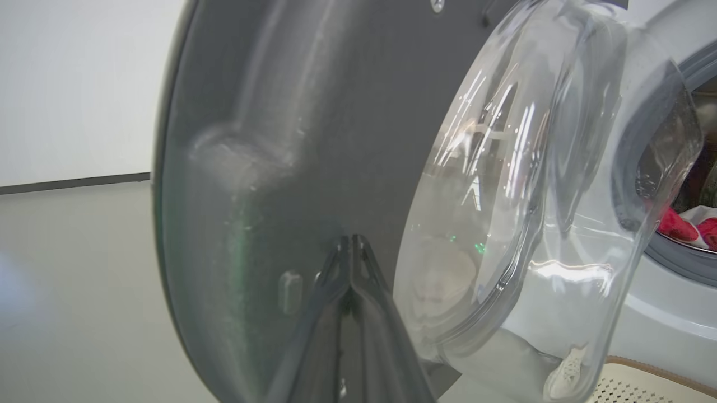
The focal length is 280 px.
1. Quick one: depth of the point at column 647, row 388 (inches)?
Seen from the camera, the point at column 647, row 388 lies at a depth of 15.3 in.
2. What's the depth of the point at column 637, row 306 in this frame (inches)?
The point at column 637, row 306 has a depth from the camera of 15.1 in.
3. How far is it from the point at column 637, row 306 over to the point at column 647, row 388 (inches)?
The 3D distance between the point at column 637, row 306 and the point at column 647, row 388 comes to 5.5 in.
